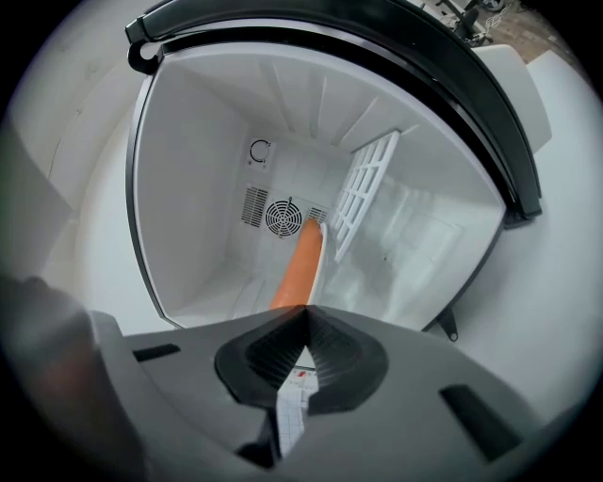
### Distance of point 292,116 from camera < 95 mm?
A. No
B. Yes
A

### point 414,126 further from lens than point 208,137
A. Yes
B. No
B

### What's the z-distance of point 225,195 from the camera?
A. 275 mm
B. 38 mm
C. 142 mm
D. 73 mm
A

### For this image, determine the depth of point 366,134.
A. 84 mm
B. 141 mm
B

